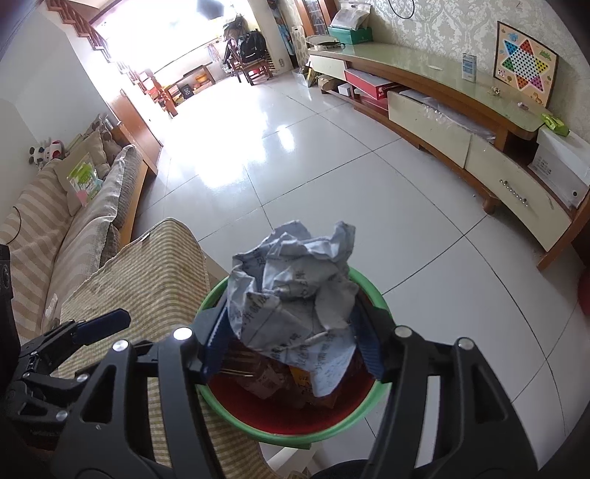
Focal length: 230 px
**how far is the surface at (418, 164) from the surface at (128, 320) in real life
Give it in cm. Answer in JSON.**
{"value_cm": 108.2}

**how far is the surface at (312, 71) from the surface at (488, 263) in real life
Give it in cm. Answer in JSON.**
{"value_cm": 194.9}

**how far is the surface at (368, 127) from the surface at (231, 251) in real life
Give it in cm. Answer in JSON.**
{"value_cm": 98.4}

